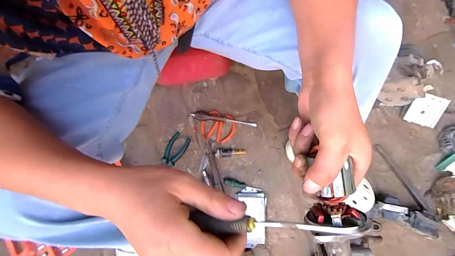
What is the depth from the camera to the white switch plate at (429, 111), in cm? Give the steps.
Edges: (402, 118), (450, 100)
Physical size across the view ≈ 15.4 cm
Size in pixels = sqrt((450 - 402)^2 + (118 - 100)^2) = 51 px
Focal length ≈ 230 px
Depth = focal length * physical size / size in pixels = 230 * 15.4 / 51 = 69.5 cm
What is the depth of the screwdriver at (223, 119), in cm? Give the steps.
Edges: (190, 114), (255, 122)
Physical size across the view ≈ 21.2 cm
Size in pixels = sqrt((255 - 190)^2 + (122 - 114)^2) = 65 px
Depth = focal length * physical size / size in pixels = 230 * 21.2 / 65 = 75.0 cm
